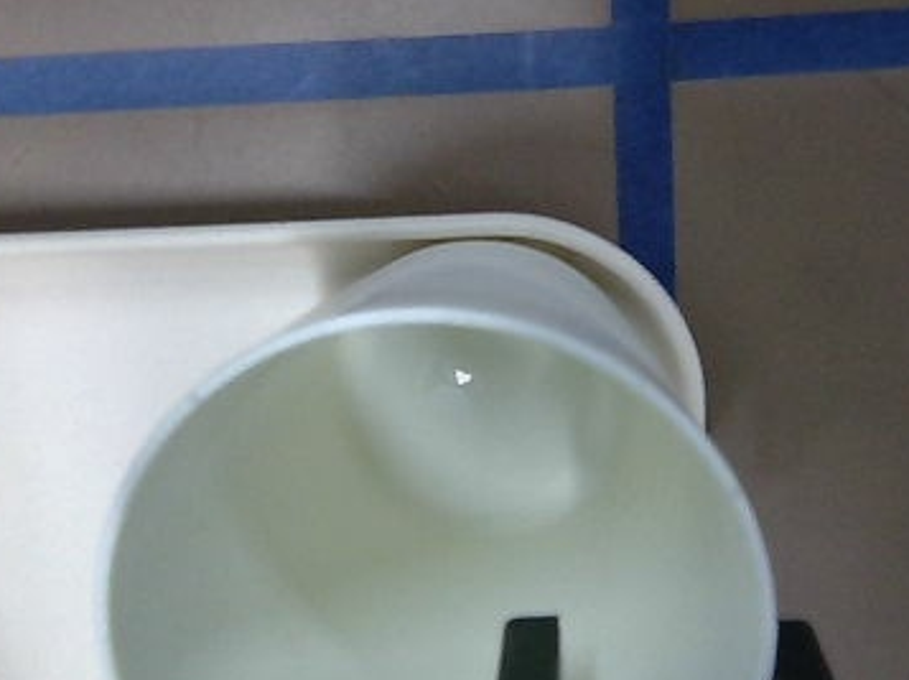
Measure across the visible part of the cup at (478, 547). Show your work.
Actual size: about 8.0 cm
Edges: (125, 485), (772, 599)
Apparent size = sqrt((772 - 125)^2 + (599 - 485)^2) = 657 px
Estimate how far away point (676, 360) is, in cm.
20.3
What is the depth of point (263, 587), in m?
0.18
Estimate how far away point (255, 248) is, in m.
0.20
